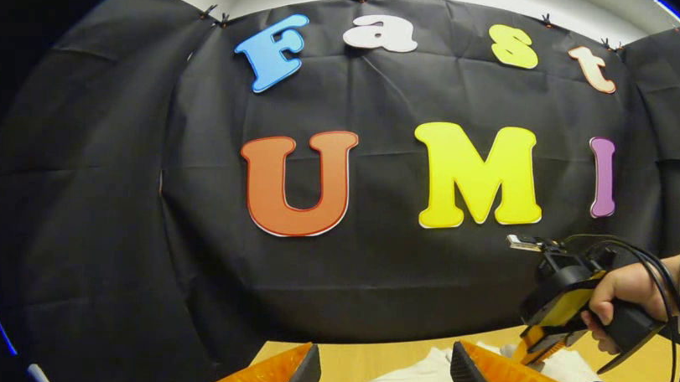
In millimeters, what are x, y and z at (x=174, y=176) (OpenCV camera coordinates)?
(-475, -70, 665)

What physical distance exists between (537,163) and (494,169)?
0.149 m

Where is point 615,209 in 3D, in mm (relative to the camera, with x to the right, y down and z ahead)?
(883, 9, 524)

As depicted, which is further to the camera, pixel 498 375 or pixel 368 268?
pixel 368 268

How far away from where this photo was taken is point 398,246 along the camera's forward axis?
61.1cm

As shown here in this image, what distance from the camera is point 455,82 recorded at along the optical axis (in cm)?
65.1

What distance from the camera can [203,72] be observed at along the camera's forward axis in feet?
2.389

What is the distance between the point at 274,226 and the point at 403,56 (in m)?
0.642

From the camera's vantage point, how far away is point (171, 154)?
2.208 ft

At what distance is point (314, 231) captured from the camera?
0.646m

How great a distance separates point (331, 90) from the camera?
69.3 centimetres

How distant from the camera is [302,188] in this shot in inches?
26.13

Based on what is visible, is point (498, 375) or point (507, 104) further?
point (507, 104)

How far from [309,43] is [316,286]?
80.3 centimetres

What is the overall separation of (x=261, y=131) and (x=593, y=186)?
987 millimetres

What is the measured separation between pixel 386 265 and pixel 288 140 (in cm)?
43.7

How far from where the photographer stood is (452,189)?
0.600 m

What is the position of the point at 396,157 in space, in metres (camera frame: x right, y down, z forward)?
(0.133, -0.096, 0.636)

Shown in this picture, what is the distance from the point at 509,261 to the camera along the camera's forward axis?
56.2 cm

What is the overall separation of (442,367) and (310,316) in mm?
365

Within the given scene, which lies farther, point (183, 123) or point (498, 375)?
point (183, 123)
